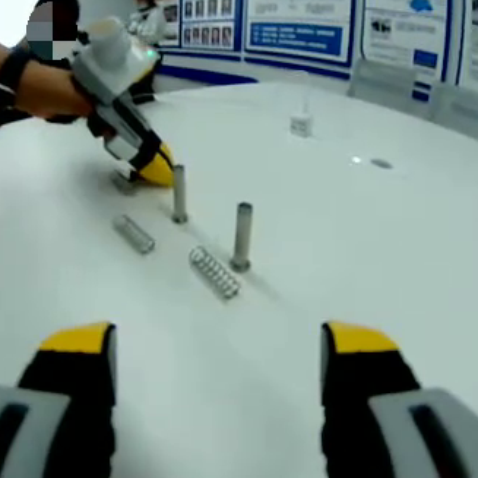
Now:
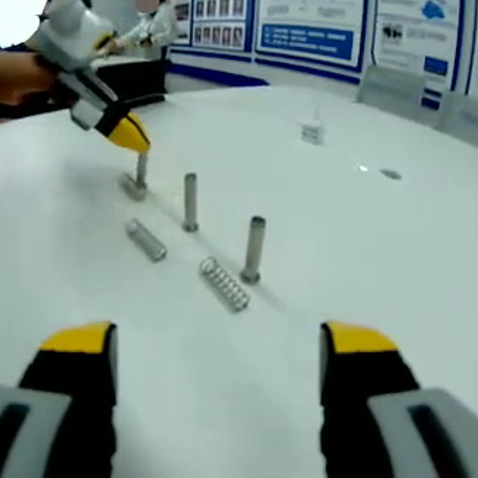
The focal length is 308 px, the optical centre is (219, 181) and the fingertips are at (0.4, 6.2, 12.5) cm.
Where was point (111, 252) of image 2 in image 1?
[101, 247]
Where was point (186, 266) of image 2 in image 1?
[176, 257]
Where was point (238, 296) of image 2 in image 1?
[228, 283]
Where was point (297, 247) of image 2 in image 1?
[288, 236]
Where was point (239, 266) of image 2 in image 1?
[228, 254]
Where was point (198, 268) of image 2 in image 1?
[187, 258]
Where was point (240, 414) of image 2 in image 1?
[236, 404]
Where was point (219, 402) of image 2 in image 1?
[214, 392]
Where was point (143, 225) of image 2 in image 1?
[132, 219]
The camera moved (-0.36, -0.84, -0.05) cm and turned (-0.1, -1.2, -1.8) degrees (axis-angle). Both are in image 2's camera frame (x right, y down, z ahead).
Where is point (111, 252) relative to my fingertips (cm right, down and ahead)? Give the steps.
Match in image 1: (101, 247)
Lens distortion: small
Corrected for the turn = (101, 247) rotated by (0.1, 1.2, 1.8) degrees = (106, 242)
Disparity in y = 242 - 252 = -10 px
Pixels from centre = 242 - 181 = 61 px
Depth = (focal length * move down - pixels from centre * move ahead) / disparity = (308 * (-0.84) - 61 * (-0.05)) / (-10) = (-258.72 - (-3.05)) / (-10) = -255.67 / (-10) = 25.6 cm
Right of the camera ~ -9.5 cm
Down from the camera ~ 6.2 cm
From the fingertips = (right, down, depth) - fingertips = (-9.5, 6.2, 25.6) - (0.4, 6.2, 12.5) = (-9.9, 0.0, 13.1) cm
Is that point where the fingertips would close? no
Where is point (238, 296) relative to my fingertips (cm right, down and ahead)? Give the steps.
Match in image 1: (228, 283)
Lens distortion: too large to triangulate
Depth by eye ~ 21.7 cm
Right of the camera ~ 1.4 cm
Down from the camera ~ 8.5 cm
From the fingertips = (right, down, depth) - fingertips = (1.4, 8.5, 21.7) - (0.4, 6.2, 12.5) = (1.0, 2.3, 9.2) cm
Is that point where the fingertips would close? no
